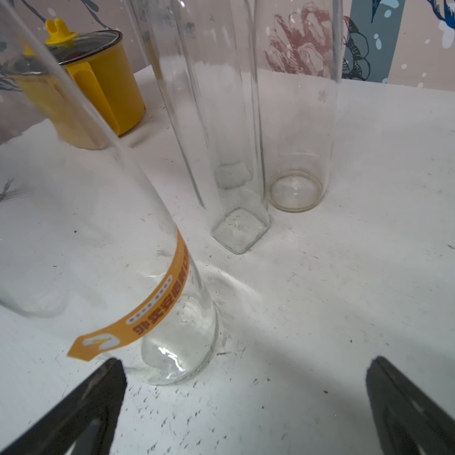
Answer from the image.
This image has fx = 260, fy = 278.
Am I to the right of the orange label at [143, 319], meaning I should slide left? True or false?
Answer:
True.
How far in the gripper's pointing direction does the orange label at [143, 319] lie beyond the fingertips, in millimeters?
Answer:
The orange label at [143, 319] is 24 millimeters ahead.
